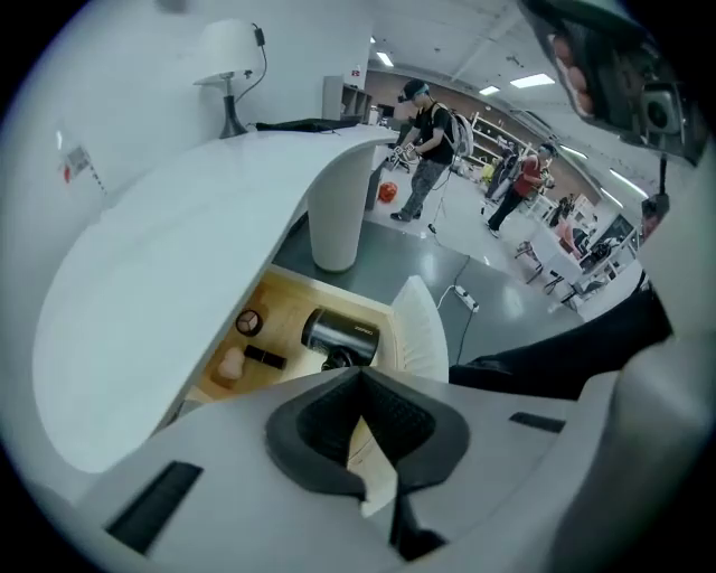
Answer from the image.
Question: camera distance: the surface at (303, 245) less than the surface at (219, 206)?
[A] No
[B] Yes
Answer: [A]

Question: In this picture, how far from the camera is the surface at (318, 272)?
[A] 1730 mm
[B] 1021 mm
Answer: [B]

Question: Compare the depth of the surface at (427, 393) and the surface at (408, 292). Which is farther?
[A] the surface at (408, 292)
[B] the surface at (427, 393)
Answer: [A]

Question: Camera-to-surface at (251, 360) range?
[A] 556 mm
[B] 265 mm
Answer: [B]

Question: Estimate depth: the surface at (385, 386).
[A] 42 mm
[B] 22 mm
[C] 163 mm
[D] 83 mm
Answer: [D]

